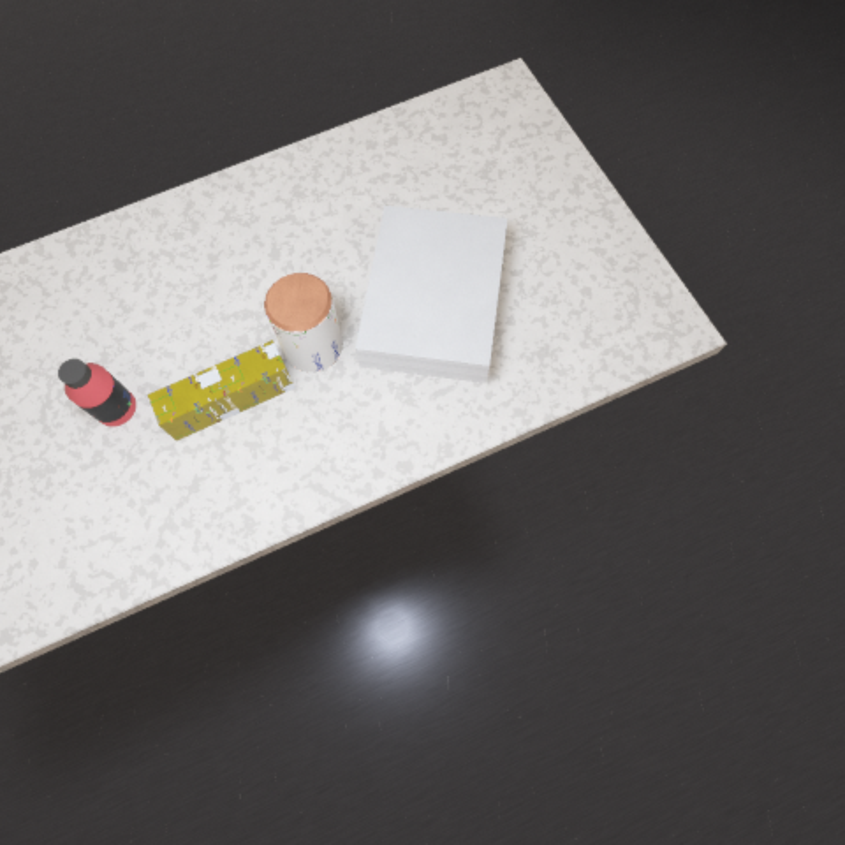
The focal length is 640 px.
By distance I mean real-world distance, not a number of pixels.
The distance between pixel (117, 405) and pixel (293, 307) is 23.9 centimetres.
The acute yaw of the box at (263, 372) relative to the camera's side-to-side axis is 26°.
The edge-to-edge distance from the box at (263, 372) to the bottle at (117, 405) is 3.7 centimetres.
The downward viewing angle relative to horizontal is 70°.
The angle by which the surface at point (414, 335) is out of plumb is 90°.
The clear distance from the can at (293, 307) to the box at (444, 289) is 2.4 centimetres.
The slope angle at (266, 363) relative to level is 0°.
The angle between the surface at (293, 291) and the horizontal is 0°.
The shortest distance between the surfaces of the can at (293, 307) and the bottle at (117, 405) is 18.8 centimetres.
